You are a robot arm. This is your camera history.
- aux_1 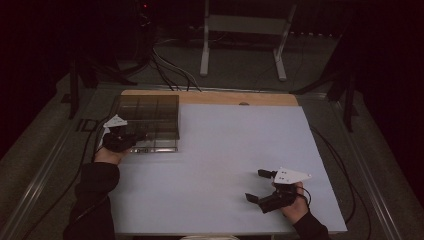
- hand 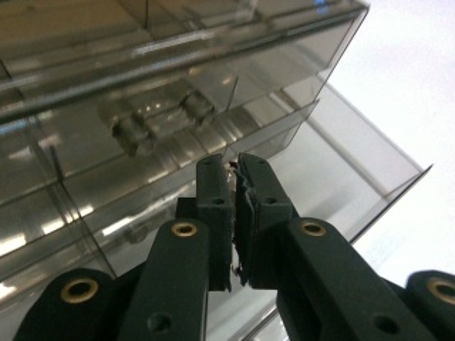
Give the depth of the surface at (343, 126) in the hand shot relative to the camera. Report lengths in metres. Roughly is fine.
0.27
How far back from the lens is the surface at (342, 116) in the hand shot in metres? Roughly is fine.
0.27
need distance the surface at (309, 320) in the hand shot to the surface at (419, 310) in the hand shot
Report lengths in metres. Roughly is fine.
0.02
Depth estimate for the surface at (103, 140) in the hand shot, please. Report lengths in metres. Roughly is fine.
0.09
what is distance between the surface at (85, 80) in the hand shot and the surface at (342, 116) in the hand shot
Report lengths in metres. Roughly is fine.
0.24
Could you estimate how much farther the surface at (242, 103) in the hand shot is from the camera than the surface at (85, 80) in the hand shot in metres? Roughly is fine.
0.06
